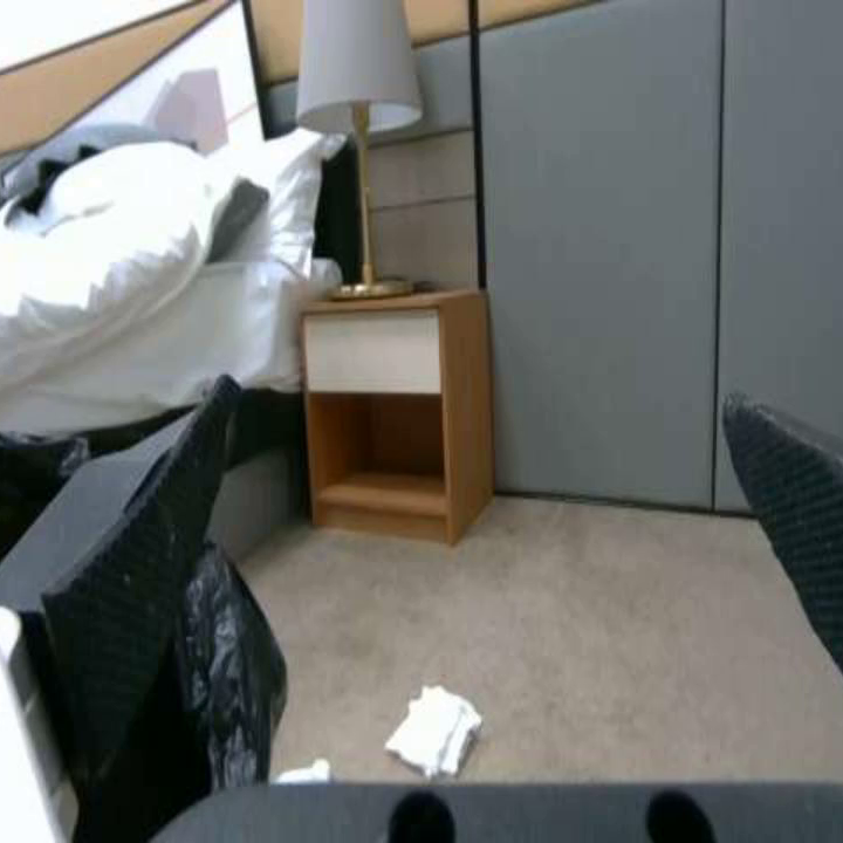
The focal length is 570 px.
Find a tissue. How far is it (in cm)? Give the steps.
Location: (434, 730)
Edge pixels: (414, 769), (458, 696)
Span in the image = √((458 − 414)² + (769 − 696)²) = 85 px
Physical span ≈ 10.8 cm
Depth = focal length × physical span ÷ span in the image = 570 × 10.8 ÷ 85 = 72.4 cm
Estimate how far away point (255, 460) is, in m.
1.316
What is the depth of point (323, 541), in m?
1.374
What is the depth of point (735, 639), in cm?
89.3
